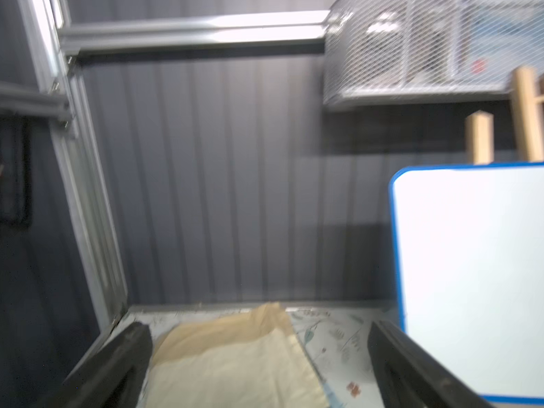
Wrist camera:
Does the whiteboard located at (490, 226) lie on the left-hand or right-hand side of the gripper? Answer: right
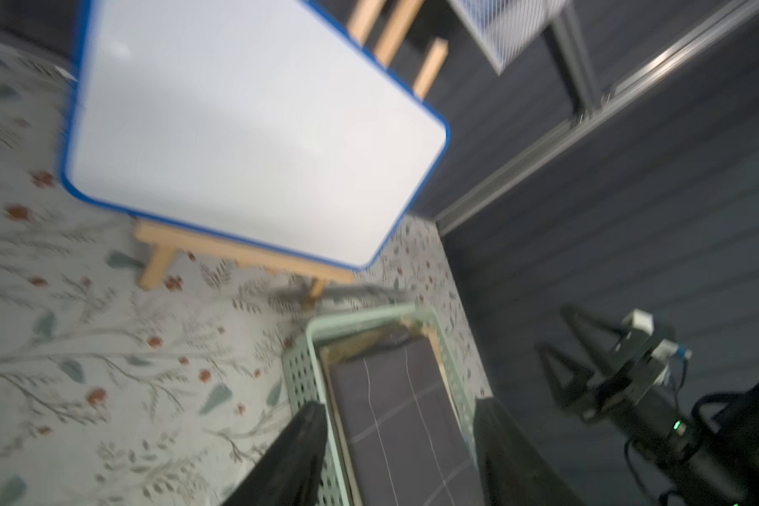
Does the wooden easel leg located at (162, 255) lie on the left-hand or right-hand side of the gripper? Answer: left
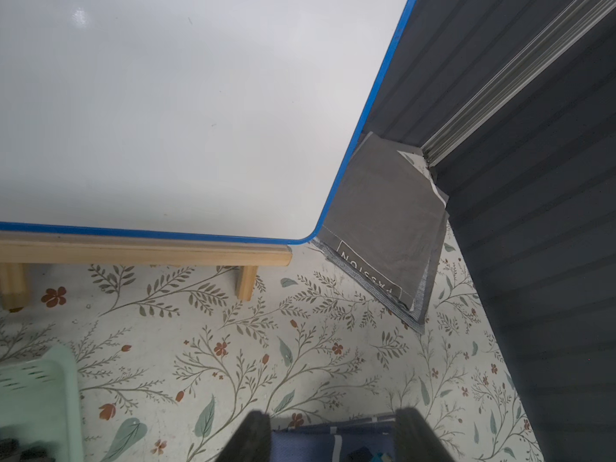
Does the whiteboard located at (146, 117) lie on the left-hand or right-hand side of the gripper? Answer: left
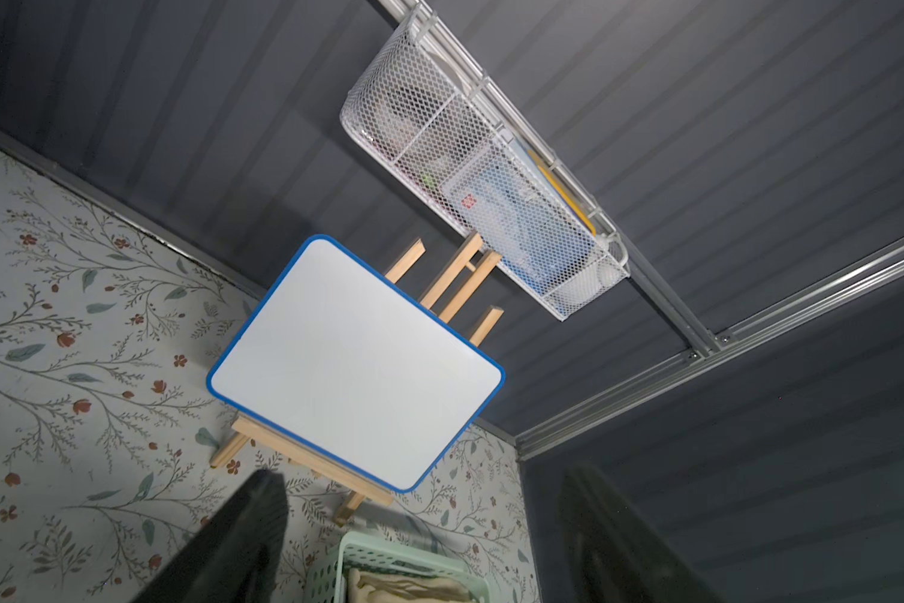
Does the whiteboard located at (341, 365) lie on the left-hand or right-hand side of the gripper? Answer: left
